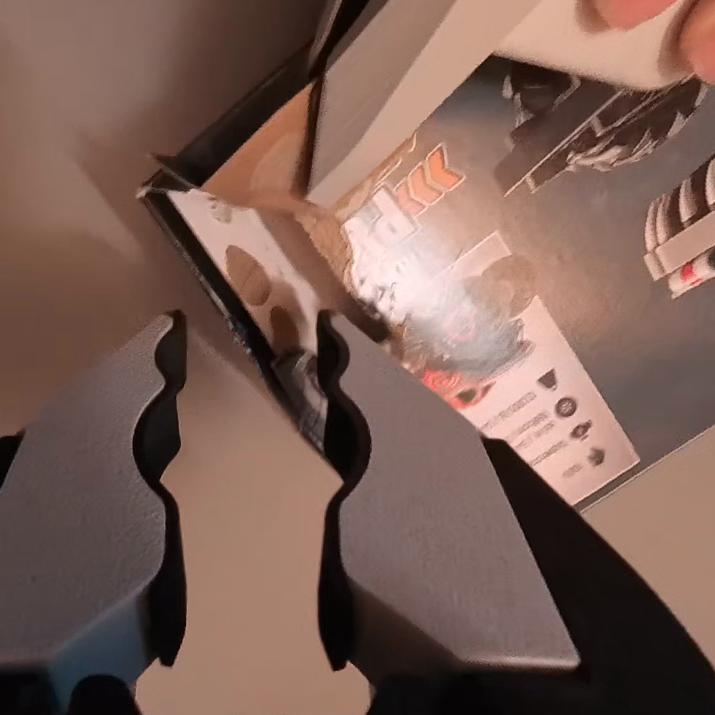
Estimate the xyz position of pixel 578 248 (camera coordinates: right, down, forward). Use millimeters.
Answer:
(50, -26, 152)

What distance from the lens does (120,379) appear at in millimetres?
100

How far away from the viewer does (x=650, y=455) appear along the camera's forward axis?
0.565 feet

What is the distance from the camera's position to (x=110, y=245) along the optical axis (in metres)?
0.211

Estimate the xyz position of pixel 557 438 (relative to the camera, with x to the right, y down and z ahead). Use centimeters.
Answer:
(5.0, 2.1, 16.6)

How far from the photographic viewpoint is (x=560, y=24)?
0.338ft

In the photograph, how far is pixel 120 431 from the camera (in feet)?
0.288

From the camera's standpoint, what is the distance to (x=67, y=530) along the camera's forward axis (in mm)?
71

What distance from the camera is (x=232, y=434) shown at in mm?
243

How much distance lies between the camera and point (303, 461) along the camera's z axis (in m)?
0.254

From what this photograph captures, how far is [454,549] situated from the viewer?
0.078 meters
